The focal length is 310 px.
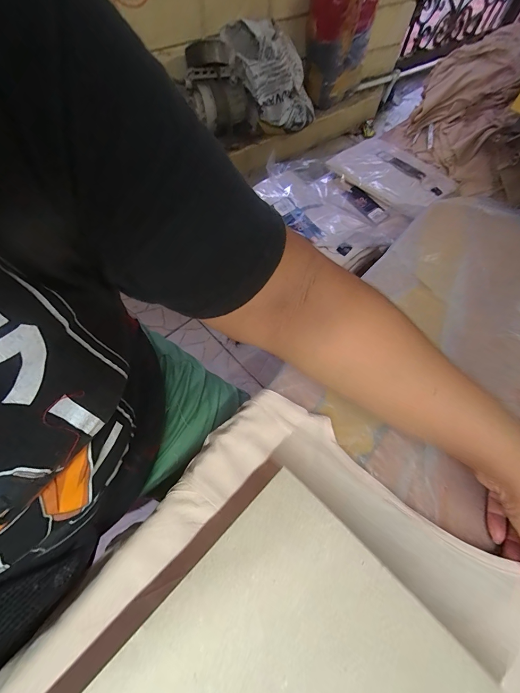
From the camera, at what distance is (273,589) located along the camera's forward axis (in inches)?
7.35

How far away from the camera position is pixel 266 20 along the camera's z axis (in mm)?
1115

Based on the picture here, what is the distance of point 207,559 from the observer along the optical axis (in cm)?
19.4

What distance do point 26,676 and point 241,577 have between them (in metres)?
0.158

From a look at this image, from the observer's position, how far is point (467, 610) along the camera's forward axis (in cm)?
22.8

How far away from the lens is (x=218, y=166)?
0.584 feet

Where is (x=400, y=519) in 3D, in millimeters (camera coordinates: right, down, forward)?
(114, 141, 255)

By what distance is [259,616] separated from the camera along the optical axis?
18.1cm

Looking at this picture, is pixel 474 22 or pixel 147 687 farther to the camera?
pixel 474 22

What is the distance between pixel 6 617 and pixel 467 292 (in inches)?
22.34

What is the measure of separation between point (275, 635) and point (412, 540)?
0.133 m

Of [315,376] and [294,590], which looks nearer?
[294,590]

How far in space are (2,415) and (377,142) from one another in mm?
915

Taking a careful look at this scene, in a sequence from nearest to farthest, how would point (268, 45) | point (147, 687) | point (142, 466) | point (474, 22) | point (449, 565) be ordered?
point (147, 687) < point (449, 565) < point (142, 466) < point (268, 45) < point (474, 22)

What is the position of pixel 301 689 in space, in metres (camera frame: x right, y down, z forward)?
(0.023, 0.185, 0.169)

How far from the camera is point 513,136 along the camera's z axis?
66.4cm

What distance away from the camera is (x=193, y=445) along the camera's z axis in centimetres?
41.6

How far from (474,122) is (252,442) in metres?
0.876

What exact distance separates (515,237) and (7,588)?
27.42 inches

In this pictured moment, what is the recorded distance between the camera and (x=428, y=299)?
1.268 ft

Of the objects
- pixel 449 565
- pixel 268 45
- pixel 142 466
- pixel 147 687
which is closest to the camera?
pixel 147 687

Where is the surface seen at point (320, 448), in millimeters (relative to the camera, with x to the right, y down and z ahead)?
(54, 90, 278)

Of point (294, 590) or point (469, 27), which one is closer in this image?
point (294, 590)
